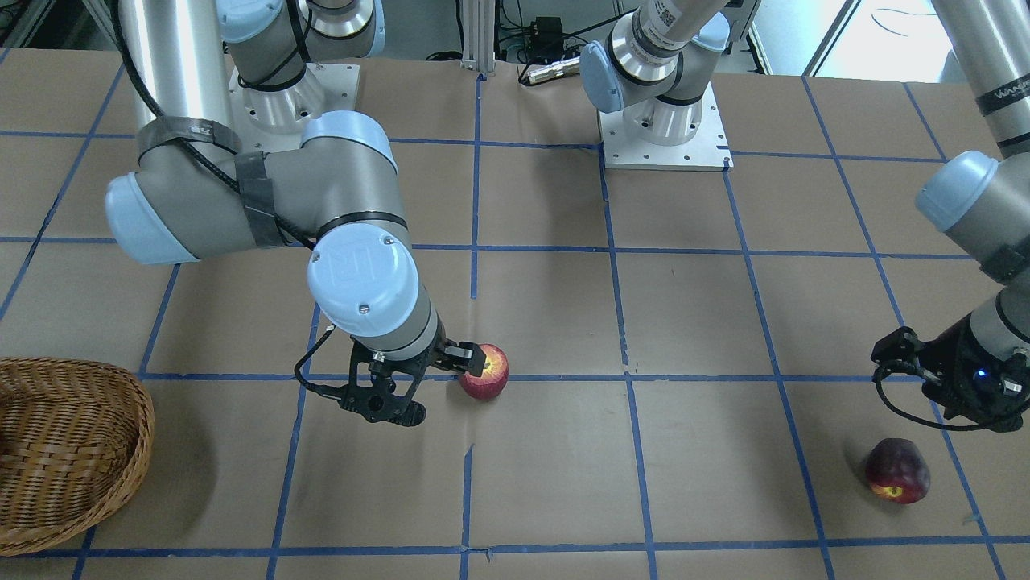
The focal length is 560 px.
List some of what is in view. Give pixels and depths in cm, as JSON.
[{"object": "woven wicker basket", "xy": [76, 437], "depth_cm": 76.6}]
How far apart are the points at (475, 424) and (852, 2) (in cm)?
178.3
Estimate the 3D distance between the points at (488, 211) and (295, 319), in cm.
37.2
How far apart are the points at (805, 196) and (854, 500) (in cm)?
55.0
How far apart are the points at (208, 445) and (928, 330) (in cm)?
113.7
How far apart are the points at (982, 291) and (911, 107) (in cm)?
45.8
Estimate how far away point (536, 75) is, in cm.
116.9
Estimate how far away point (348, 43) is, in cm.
93.8
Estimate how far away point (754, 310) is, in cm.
93.8
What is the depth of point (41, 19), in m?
2.33
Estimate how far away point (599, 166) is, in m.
1.08
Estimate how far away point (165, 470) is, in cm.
76.5
